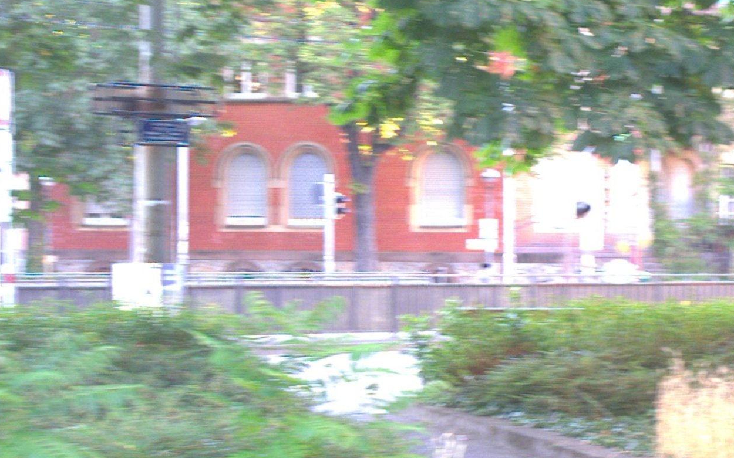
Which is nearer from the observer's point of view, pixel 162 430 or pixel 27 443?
pixel 27 443

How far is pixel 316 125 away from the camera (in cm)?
6353

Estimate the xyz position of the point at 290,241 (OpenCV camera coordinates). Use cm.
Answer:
(-240, 41, 6375)

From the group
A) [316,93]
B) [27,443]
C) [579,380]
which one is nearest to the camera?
[27,443]

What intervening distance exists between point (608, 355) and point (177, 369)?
13.5ft

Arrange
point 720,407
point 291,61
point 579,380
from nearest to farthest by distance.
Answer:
1. point 720,407
2. point 579,380
3. point 291,61

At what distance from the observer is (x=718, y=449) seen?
11.8m

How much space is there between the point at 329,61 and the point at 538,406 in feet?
146

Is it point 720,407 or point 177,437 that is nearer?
point 177,437

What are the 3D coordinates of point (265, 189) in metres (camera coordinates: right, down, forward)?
(-3.24, -1.27, 64.18)

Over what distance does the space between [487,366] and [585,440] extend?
239 centimetres

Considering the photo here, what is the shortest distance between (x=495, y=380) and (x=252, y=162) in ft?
160

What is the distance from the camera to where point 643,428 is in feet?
44.9

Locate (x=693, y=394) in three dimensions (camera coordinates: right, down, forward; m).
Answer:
(2.02, 1.02, 12.43)

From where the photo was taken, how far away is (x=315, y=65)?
57.8 meters

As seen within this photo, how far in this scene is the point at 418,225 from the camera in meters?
62.3

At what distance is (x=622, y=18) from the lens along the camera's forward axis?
1091cm

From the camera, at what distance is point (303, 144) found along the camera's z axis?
209 feet

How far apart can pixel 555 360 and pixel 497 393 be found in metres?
1.04

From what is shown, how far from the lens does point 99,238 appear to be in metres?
64.4

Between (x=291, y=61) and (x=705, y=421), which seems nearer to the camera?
(x=705, y=421)

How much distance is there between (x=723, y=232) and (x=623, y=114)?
53215 millimetres

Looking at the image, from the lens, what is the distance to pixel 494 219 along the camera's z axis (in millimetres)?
61369
